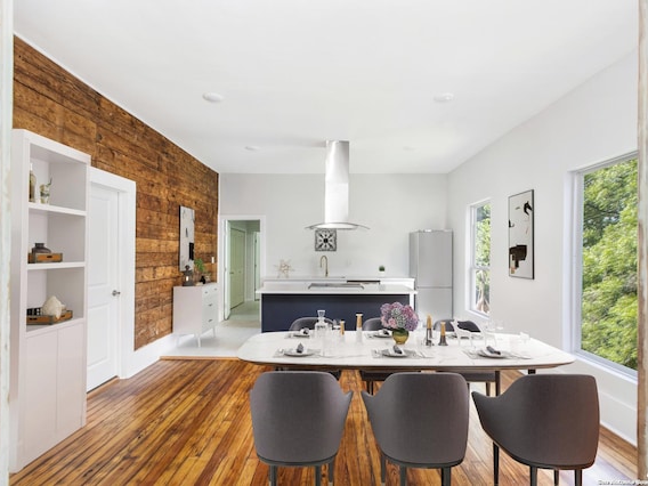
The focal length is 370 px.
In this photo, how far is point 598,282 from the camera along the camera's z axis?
9.93ft

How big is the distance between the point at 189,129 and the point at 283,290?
7.21 ft

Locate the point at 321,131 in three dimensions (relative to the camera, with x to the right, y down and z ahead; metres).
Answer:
(-0.03, -1.32, 4.44)

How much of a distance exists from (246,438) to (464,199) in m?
4.84

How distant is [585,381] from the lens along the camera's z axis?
5.33ft

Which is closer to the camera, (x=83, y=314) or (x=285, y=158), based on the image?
(x=83, y=314)

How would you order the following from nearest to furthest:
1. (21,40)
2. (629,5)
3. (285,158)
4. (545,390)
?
(545,390) → (629,5) → (21,40) → (285,158)

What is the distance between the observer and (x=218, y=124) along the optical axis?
4.26 m

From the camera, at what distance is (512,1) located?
6.90 feet

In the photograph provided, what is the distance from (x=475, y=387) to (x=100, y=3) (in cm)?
415

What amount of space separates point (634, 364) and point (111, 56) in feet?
14.4

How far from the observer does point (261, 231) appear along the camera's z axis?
23.0 feet

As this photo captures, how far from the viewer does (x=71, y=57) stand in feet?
9.18

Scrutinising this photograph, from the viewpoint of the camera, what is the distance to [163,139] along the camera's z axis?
185 inches

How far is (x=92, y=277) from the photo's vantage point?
355 centimetres

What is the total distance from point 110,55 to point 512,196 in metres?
4.10

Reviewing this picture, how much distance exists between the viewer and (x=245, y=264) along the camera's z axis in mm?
10010

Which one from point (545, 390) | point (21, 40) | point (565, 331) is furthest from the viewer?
point (565, 331)

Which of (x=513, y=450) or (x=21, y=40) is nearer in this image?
(x=513, y=450)

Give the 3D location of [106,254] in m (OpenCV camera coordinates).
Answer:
(-2.15, 0.12, 3.74)

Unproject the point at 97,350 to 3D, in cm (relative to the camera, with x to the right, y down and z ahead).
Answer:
(-216, 103, 361)

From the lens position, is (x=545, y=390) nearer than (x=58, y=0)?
Yes

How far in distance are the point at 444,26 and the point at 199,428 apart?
10.6ft
